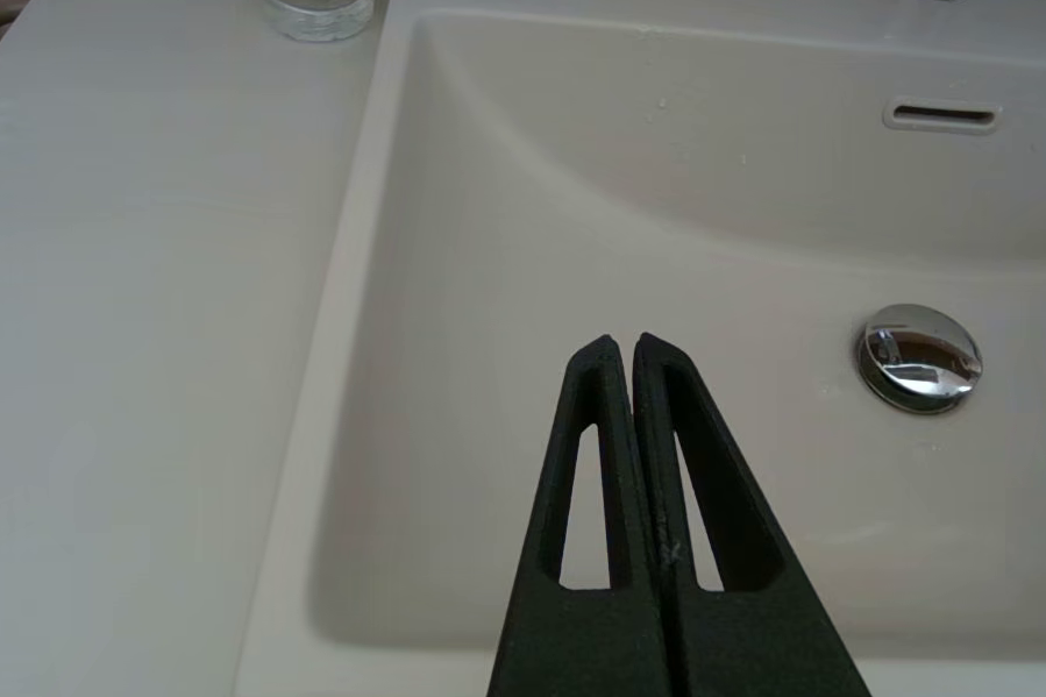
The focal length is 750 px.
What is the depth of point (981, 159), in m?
0.443
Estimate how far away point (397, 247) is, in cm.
30.4
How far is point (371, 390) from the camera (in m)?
0.266
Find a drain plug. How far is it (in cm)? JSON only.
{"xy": [917, 355], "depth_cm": 43.1}
